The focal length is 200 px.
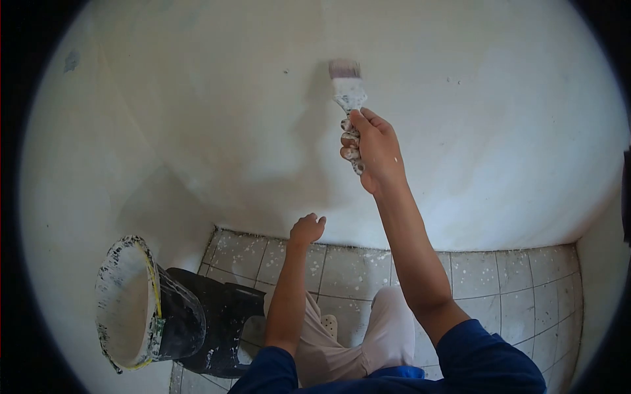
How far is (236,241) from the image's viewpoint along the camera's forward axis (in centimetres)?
98.1

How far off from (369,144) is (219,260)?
1016 millimetres

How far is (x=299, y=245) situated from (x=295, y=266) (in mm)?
52

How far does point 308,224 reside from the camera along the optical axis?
48.3cm

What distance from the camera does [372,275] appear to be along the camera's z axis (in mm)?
826

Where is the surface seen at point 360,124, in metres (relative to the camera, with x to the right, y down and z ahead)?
(0.039, -0.091, 0.247)

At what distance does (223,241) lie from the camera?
3.256 ft

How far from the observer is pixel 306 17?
0.844 feet

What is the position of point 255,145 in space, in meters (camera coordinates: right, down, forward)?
(-0.193, -0.130, 0.492)

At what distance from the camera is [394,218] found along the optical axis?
0.25 metres

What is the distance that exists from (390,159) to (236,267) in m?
0.94

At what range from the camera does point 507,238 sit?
714 mm

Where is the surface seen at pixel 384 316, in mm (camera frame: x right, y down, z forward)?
(165, 368, 516)

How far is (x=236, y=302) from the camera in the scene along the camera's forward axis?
1.480ft

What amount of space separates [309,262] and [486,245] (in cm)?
89.3

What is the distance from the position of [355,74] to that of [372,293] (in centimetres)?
80.9

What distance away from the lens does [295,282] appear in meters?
0.36
